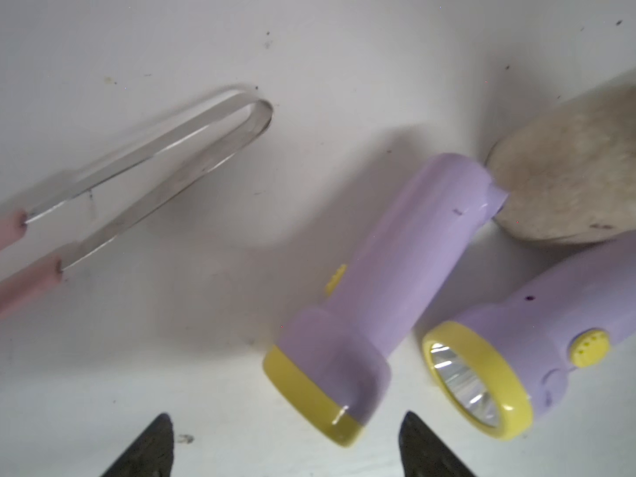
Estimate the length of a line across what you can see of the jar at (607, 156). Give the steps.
True size ≈ 5.4 cm
Edges: (591, 89), (625, 231)
Apparent size = √((625 − 591)² + (231 − 89)²) = 146 px
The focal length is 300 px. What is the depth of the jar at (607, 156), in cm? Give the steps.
Distance from the camera = focal length × true size / apparent size = 300 × 5.4 / 146 = 11.1 cm
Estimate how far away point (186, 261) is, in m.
0.141
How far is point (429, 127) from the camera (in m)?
0.157
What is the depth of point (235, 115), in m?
0.146
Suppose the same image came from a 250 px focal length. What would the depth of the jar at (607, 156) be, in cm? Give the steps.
Distance from the camera = focal length × true size / apparent size = 250 × 5.4 / 146 = 9.2 cm
